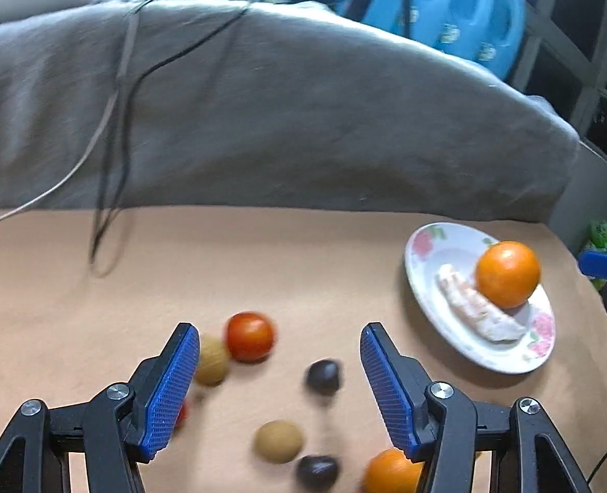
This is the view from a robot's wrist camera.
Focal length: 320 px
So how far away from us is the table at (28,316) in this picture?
~163 mm
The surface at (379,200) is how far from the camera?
~346 mm
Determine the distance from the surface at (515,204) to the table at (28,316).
~585 mm
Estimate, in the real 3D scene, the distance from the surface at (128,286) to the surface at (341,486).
~200 mm
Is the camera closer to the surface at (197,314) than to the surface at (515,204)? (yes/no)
yes
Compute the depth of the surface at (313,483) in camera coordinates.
~136 mm
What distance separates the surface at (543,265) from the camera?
~364 mm
